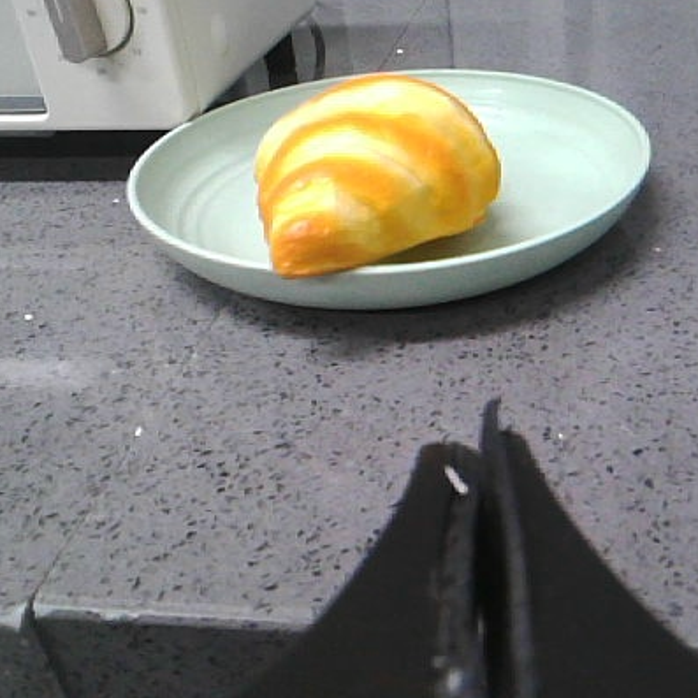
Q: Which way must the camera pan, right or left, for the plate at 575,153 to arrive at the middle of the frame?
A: right
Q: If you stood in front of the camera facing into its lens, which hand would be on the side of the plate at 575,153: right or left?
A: left
